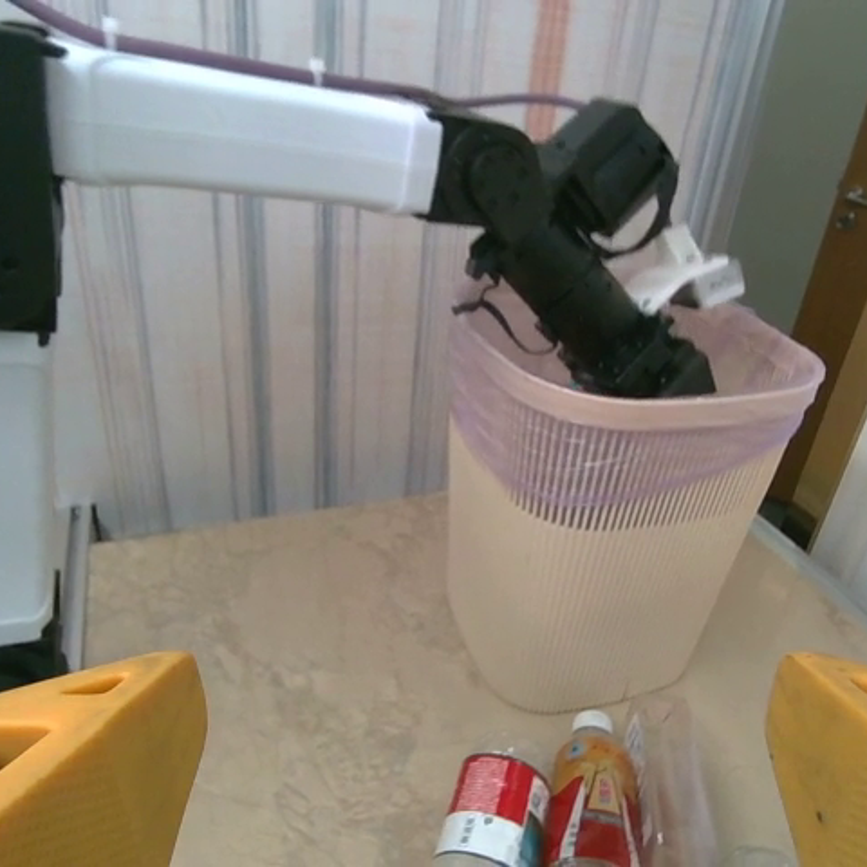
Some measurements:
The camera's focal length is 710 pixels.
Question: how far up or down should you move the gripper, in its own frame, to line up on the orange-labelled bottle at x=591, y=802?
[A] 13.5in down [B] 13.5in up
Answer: A

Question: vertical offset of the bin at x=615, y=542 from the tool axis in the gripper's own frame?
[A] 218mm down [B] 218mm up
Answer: A

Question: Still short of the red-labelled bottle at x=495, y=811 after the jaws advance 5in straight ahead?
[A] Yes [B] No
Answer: A

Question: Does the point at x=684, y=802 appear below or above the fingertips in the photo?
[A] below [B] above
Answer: A

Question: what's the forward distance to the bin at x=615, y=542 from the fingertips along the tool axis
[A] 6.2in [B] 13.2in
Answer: B

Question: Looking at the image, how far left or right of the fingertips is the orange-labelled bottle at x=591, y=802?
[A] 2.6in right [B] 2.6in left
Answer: A

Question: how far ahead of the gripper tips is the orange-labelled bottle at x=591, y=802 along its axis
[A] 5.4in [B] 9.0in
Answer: B

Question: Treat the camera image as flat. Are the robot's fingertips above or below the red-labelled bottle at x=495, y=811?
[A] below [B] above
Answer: B

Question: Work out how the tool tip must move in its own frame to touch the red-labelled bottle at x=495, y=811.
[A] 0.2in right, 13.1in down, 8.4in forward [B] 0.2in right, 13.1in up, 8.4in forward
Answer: A

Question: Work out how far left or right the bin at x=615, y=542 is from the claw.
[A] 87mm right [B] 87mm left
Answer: A

